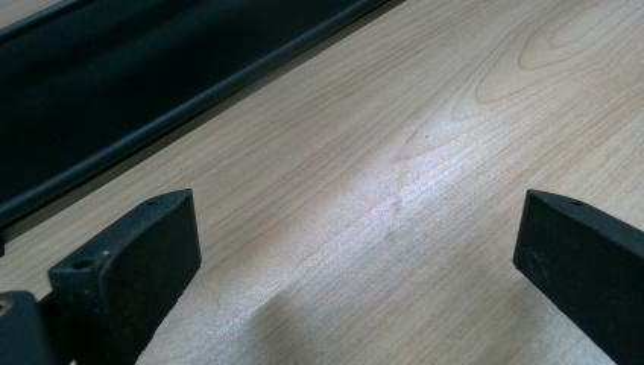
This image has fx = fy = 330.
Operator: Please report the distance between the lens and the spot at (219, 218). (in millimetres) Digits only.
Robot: 195
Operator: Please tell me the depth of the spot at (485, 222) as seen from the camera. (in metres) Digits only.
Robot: 0.163
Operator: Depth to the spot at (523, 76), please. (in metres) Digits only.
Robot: 0.214
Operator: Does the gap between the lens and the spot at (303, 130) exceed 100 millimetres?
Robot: Yep
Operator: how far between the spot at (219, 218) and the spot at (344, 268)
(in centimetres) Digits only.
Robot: 8.1
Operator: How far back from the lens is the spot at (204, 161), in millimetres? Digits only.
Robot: 219
